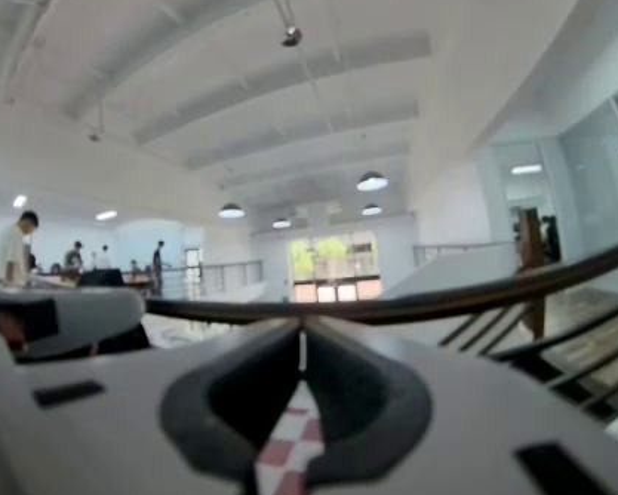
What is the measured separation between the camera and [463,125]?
2.184 meters

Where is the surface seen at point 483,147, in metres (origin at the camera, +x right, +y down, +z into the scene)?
(2.344, -1.235, 2.326)

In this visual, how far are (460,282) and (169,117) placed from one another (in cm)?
498.2

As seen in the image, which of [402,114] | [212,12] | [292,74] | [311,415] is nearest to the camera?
[311,415]

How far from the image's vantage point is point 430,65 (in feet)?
7.904

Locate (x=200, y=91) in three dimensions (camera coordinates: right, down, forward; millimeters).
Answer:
(-1726, -2442, 2752)

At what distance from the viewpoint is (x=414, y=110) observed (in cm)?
357.3

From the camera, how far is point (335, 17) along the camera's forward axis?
68.14 inches

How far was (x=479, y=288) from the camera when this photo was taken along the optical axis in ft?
1.687

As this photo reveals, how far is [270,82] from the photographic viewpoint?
279.4 centimetres

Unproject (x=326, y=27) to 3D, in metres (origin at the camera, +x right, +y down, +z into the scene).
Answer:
(0.250, -2.616, 1.893)

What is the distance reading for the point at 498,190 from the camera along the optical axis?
2350 mm

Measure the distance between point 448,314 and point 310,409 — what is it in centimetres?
44.1

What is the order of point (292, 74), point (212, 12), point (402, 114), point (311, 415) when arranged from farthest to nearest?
point (402, 114) > point (292, 74) > point (212, 12) > point (311, 415)

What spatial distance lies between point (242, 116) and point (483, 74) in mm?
3671

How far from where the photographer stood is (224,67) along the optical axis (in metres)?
2.360

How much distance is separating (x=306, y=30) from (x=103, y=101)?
3241 millimetres

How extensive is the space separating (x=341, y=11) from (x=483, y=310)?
9.869 ft

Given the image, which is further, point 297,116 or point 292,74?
point 297,116

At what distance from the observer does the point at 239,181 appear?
5409mm

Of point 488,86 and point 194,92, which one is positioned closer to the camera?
point 488,86

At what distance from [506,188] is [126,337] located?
3.937 m

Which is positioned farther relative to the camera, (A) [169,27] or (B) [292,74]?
(B) [292,74]
